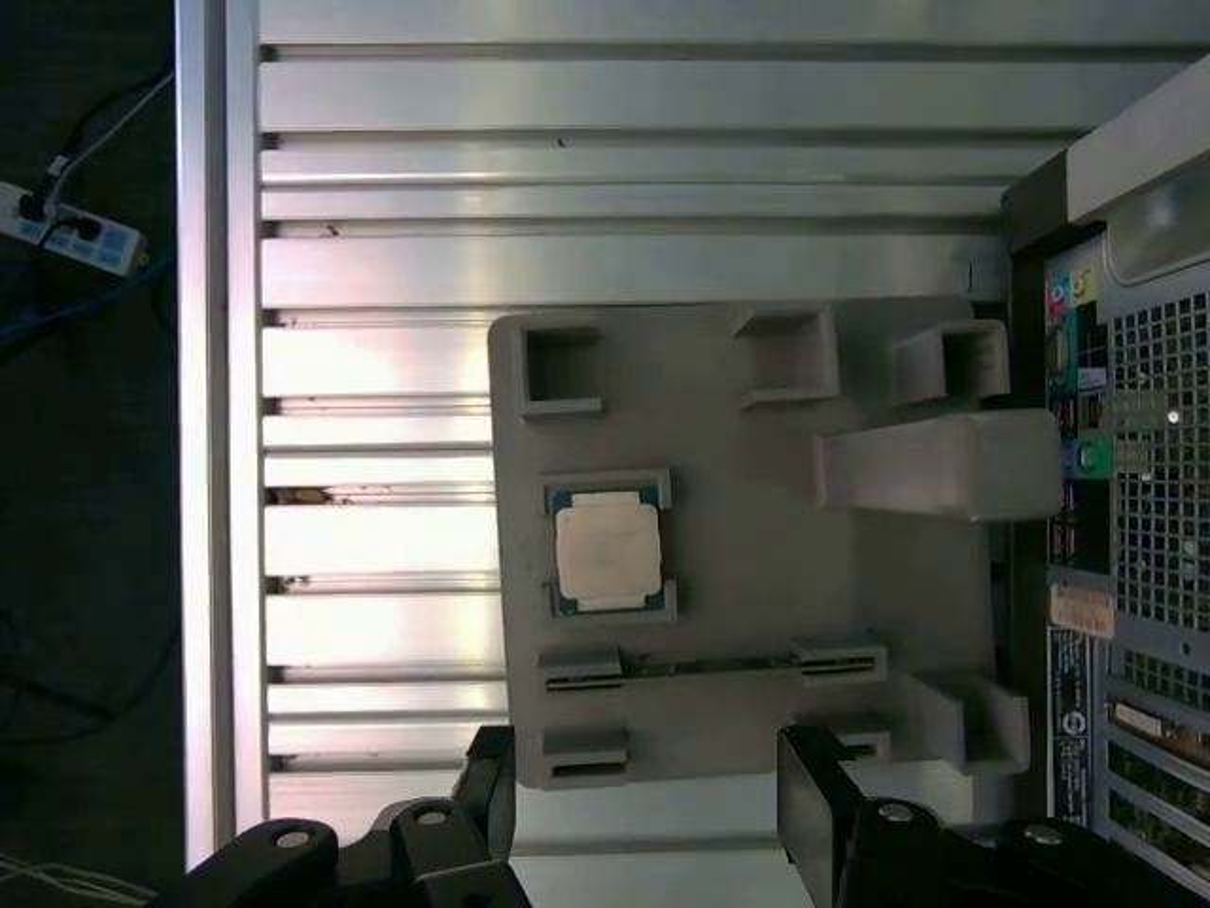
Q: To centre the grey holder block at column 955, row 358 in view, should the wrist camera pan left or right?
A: right
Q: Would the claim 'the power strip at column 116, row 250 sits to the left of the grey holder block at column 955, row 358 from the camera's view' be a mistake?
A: no
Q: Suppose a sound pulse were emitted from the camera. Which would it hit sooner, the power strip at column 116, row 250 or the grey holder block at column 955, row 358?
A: the grey holder block
